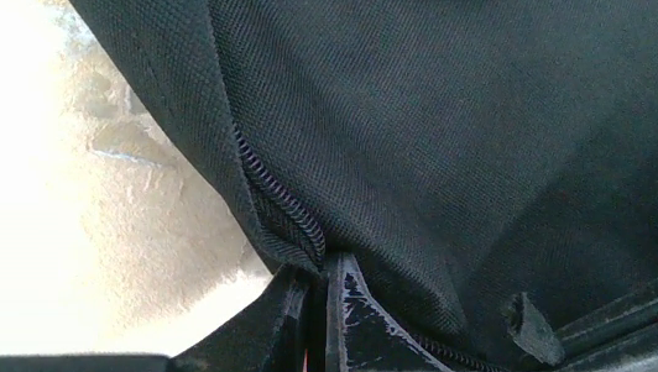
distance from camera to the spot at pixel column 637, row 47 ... 20 cm.
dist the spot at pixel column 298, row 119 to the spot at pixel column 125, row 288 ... 7 cm.
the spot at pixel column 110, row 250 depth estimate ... 15 cm.
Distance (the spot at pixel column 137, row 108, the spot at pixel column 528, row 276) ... 14 cm.
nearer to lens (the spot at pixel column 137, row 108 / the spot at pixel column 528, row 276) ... The spot at pixel column 137, row 108.
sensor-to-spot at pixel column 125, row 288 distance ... 16 cm.
